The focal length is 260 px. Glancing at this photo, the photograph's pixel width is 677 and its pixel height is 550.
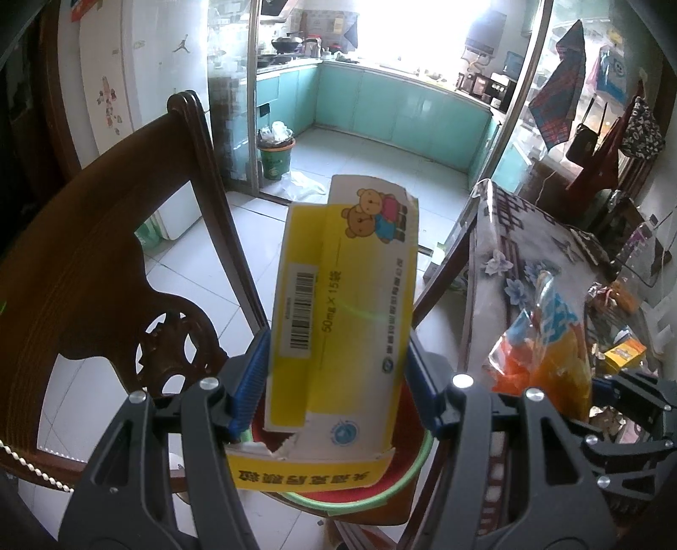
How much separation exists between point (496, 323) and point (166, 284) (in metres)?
1.344

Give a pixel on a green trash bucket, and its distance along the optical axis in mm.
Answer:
(277,157), 1617 mm

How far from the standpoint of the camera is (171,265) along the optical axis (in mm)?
1185

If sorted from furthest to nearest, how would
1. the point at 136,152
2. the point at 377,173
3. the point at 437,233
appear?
the point at 377,173
the point at 437,233
the point at 136,152

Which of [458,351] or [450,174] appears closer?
[458,351]

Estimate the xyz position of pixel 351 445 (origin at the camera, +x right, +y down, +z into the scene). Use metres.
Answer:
(0.006, 0.071, 0.085)

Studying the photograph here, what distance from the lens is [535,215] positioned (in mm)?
532

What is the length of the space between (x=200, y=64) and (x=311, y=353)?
142.9cm

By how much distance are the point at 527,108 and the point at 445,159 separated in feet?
5.584

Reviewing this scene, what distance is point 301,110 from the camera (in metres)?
2.109

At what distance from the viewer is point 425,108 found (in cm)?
201.3

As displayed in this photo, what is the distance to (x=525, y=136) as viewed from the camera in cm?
80.3

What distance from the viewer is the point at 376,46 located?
2.030 m

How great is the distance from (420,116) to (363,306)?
8.427 feet

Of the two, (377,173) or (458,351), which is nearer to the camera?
(458,351)

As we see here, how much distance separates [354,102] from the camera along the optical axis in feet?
7.227

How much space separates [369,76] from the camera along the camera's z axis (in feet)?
6.426

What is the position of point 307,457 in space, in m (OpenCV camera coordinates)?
(-0.012, 0.076, 0.082)

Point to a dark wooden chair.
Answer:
(85, 262)
